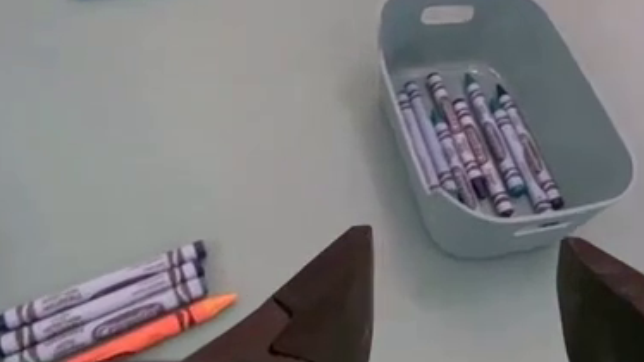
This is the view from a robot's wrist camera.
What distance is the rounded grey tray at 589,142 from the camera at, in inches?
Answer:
Around 11.0 inches.
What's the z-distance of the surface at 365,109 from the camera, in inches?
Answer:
Maybe 13.2 inches.
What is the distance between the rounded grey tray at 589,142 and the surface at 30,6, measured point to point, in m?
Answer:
About 0.335 metres apart.
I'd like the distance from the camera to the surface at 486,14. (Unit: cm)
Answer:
Its depth is about 32.5 centimetres.
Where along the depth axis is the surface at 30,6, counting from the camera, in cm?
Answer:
It's roughly 36.4 centimetres from the lens.
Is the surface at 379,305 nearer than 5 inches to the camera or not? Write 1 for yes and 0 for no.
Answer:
0
